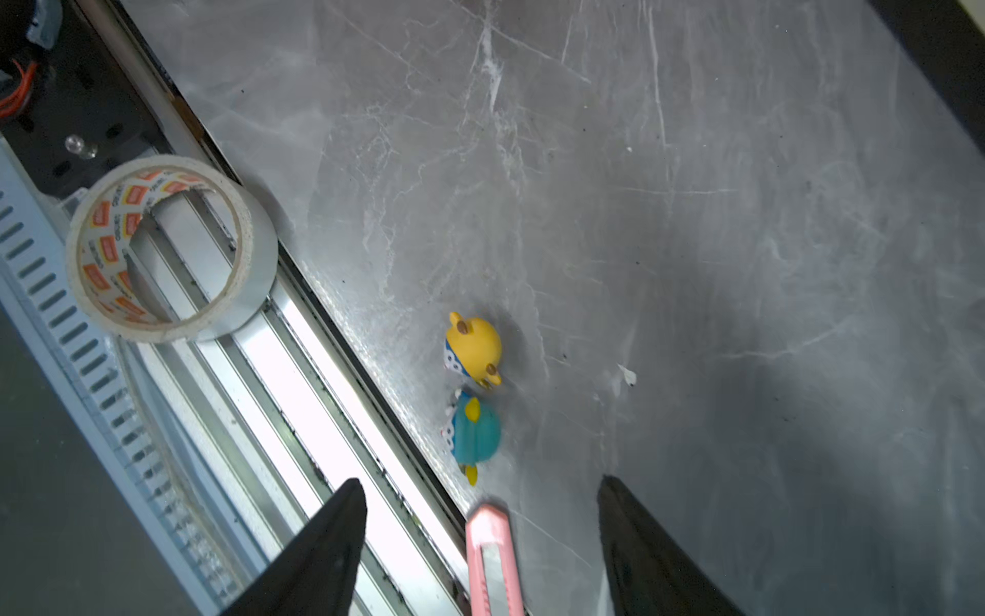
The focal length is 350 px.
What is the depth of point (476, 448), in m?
0.159
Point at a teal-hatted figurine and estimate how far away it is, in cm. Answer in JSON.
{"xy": [470, 435], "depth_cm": 15.7}
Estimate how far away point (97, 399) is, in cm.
19.6
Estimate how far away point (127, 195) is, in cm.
18.6
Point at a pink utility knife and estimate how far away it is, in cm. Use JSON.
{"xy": [487, 529], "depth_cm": 18.9}
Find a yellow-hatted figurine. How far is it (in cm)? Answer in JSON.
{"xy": [473, 347], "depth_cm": 16.1}
